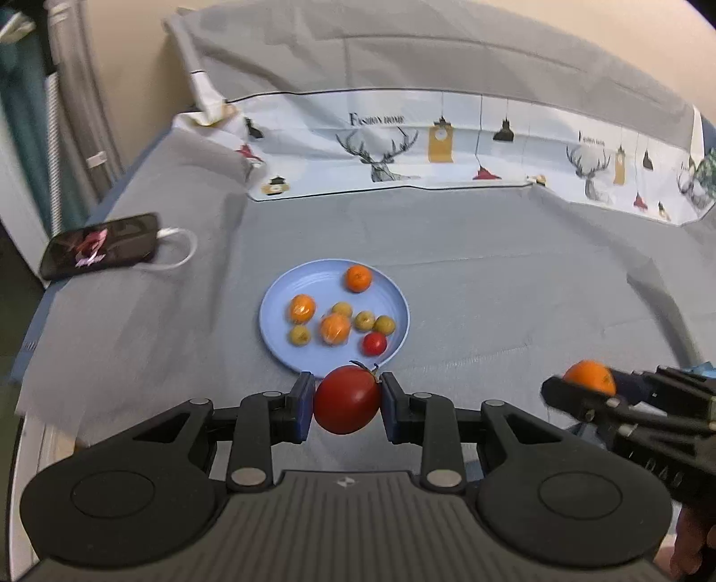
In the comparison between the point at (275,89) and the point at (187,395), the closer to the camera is the point at (187,395).
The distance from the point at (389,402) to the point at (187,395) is 27.1 centimeters.
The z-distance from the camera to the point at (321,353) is 41.7 centimeters.
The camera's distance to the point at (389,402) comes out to 11.1 centimeters.
